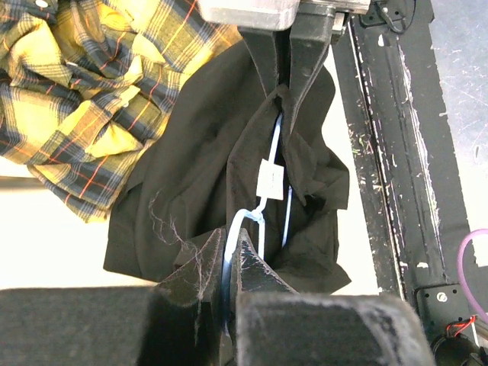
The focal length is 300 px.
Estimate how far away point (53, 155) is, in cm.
38.1
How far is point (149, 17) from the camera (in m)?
0.383
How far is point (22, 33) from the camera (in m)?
0.348
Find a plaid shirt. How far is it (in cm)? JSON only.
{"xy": [95, 72], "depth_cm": 44.5}
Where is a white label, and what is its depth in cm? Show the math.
Location: (270, 178)
Edge pixels: (269, 198), (273, 164)
Span in pixels = √((273 - 269)² + (198 - 164)²) = 34 px
True span ≈ 2.9 cm
Distance from the camera = focal length · true span / span in pixels = 300 · 2.9 / 34 = 25.6 cm
